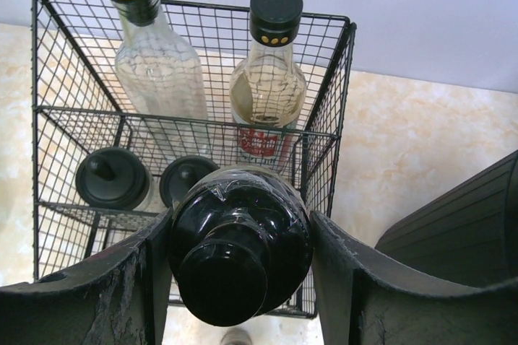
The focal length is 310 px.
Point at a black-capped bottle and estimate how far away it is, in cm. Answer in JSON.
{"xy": [240, 245], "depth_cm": 9.9}
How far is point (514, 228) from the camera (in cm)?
16.1
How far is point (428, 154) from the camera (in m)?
0.471
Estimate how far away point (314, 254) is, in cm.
13.3
